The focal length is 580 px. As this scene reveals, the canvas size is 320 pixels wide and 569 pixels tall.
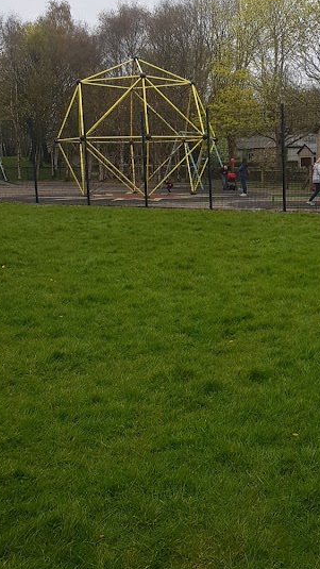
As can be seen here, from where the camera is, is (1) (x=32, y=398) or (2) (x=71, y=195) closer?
(1) (x=32, y=398)

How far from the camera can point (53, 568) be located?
2.74 metres

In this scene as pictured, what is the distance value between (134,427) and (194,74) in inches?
1621

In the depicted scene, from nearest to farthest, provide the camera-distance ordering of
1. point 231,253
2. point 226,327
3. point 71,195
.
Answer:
point 226,327 → point 231,253 → point 71,195

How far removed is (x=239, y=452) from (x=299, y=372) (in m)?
1.32

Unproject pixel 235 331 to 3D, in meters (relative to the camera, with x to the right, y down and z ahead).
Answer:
(0.76, 0.46, 5.81)

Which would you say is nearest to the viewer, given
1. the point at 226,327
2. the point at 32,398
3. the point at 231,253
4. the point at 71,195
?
the point at 32,398

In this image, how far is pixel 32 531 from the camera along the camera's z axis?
300 centimetres

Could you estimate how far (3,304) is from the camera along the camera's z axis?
22.5ft

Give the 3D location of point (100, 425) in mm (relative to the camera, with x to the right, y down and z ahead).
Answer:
(-399, 948, 4031)

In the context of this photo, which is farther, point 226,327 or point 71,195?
point 71,195

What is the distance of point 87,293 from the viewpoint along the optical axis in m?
7.21

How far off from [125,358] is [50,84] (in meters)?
43.3

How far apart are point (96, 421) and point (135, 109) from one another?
36080 millimetres

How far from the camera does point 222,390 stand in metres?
4.50

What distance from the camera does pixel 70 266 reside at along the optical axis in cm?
875

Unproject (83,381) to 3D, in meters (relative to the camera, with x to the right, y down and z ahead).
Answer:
(-0.61, 0.77, 4.77)

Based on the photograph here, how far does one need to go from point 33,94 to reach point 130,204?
94.8 feet

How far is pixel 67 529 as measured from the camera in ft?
9.77

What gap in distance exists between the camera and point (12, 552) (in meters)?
2.86

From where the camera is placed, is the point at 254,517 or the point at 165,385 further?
the point at 165,385

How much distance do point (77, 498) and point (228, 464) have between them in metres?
0.89

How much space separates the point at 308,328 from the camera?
5716mm
